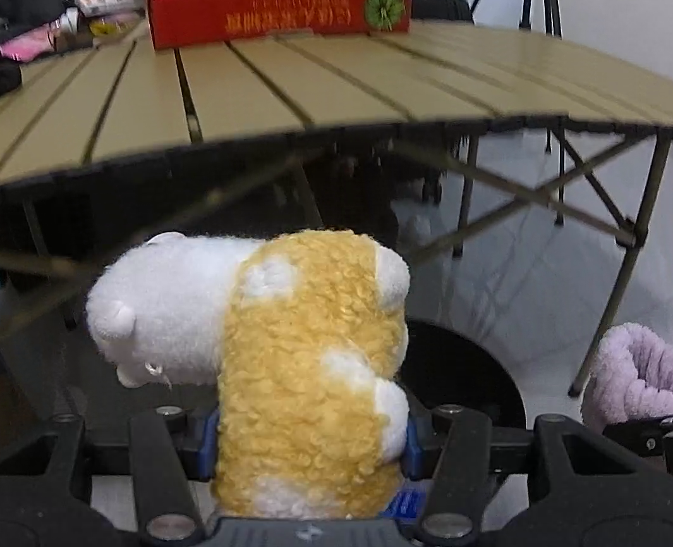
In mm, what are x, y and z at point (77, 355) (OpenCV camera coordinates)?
(-473, 151, 763)

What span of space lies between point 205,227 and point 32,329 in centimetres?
48.2

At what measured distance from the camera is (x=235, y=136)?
231 mm

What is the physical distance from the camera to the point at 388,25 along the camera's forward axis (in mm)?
553

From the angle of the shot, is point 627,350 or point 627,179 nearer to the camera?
point 627,350

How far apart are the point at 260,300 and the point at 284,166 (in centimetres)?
22.4

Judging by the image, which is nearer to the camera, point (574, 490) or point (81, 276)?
point (574, 490)

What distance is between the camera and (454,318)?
2.853 feet

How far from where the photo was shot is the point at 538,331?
0.836 m

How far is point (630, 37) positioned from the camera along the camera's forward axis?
1.522m

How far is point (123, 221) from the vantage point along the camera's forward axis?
3.738ft

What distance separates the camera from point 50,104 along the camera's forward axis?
1.079 feet

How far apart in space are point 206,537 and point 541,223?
1254 millimetres

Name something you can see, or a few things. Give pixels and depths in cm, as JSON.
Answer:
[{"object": "slatted folding table", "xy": [315, 97], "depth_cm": 29.1}, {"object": "red box", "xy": [277, 11], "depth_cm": 49.9}]

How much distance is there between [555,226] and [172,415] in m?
1.236

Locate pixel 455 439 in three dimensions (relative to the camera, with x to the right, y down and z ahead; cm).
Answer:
(2.4, 3.3, 8.9)

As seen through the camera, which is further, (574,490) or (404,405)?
(404,405)

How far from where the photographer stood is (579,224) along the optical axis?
1166 millimetres
